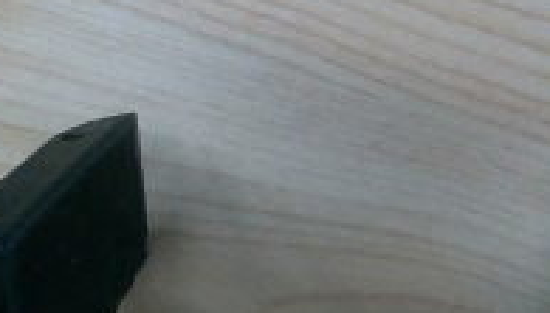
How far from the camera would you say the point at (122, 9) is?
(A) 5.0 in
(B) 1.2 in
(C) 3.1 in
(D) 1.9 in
A
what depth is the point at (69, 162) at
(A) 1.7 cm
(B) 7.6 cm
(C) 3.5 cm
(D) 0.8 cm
B
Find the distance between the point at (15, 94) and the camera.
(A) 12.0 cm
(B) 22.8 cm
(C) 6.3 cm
A
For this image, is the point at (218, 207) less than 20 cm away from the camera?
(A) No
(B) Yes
B
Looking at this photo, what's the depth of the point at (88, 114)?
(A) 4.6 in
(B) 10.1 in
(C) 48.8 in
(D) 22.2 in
A
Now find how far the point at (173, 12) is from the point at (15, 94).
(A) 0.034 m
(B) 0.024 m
A
